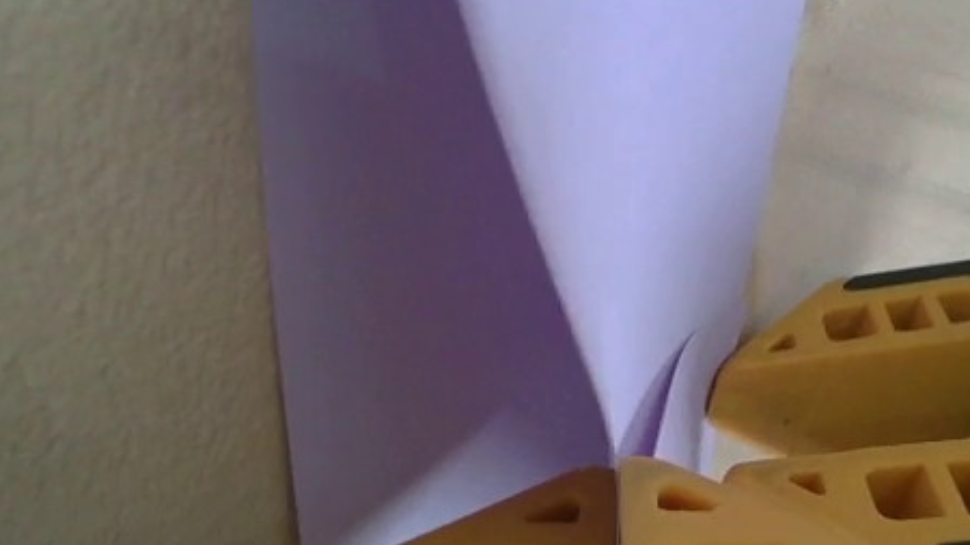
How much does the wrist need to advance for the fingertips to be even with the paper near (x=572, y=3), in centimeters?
roughly 1.9 cm

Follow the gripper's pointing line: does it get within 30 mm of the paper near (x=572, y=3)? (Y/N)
N

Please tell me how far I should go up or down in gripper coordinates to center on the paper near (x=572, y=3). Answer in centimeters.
5.1 cm up

